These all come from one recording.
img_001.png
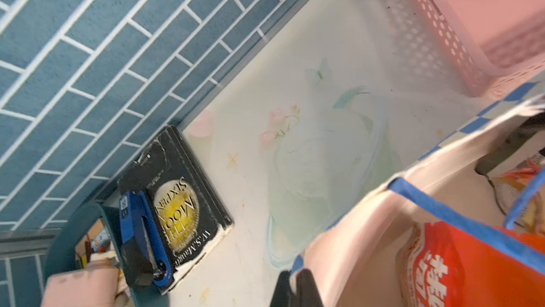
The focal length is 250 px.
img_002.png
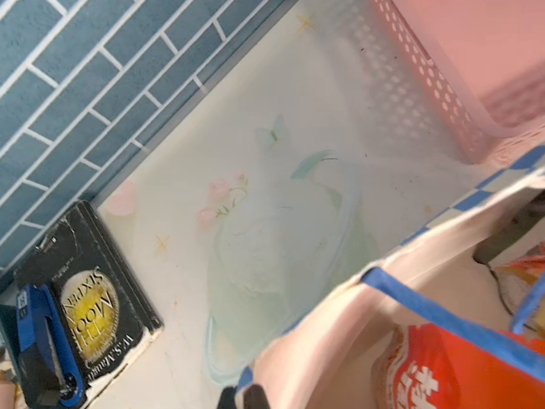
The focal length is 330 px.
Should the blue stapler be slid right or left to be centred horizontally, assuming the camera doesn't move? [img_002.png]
right
